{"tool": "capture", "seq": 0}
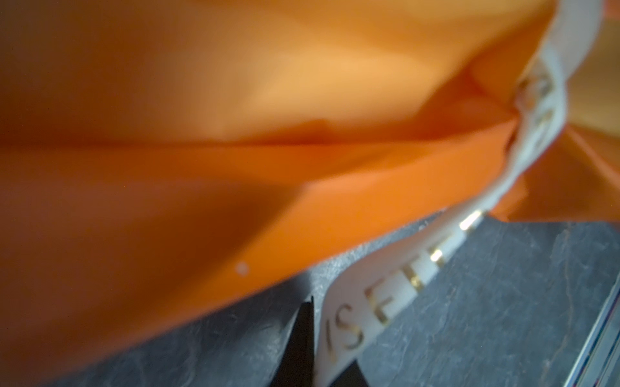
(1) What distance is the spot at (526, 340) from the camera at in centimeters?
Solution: 16.1 cm
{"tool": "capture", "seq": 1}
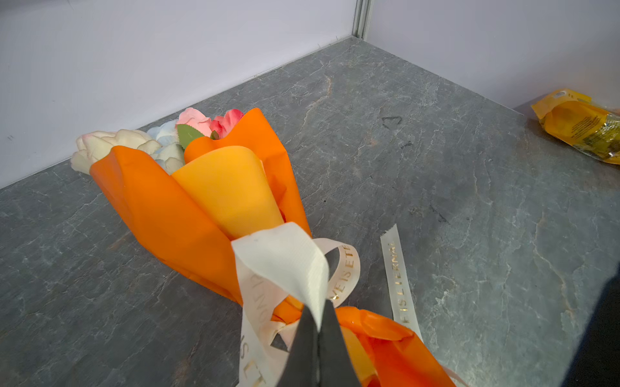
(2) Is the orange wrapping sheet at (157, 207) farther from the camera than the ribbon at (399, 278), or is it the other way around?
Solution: the ribbon
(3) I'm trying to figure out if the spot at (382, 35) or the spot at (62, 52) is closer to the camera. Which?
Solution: the spot at (62, 52)
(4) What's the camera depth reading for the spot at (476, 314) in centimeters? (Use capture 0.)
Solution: 14.4 cm
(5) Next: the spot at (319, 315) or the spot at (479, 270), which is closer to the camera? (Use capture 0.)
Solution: the spot at (319, 315)
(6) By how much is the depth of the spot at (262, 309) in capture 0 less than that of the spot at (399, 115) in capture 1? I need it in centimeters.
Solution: 33.5 cm
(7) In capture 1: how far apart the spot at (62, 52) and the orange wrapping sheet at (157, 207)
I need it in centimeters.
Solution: 30.3 cm
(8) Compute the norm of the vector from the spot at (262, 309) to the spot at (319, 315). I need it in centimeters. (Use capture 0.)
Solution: 2.9 cm
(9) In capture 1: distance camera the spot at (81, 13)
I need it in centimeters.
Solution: 29.5 cm
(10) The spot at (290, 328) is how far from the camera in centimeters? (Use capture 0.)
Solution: 10.7 cm
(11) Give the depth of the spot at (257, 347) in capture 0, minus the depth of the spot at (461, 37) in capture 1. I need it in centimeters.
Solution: -42.1 cm
